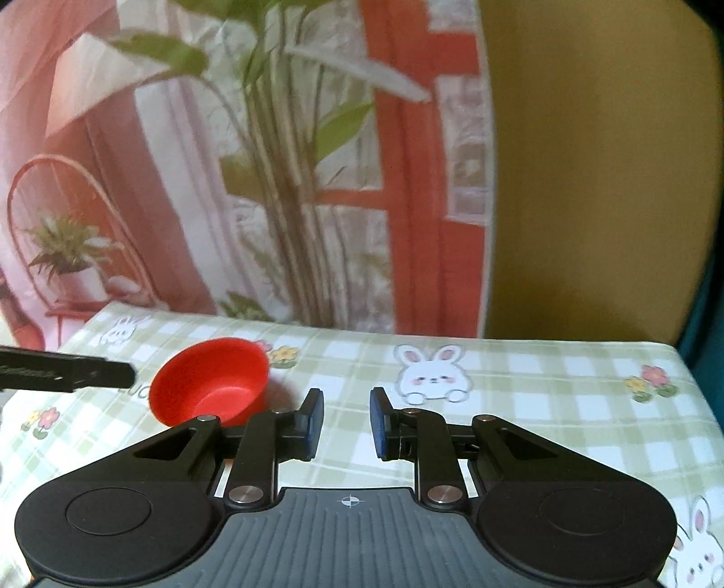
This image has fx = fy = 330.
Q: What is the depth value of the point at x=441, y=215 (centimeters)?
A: 32.7 cm
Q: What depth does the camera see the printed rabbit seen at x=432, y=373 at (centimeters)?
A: 32.6 cm
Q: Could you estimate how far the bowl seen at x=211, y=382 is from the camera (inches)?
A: 12.7 in
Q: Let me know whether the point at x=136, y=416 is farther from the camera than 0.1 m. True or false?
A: True
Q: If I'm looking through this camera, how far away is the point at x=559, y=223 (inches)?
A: 12.8 in
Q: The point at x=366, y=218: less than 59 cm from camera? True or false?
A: True
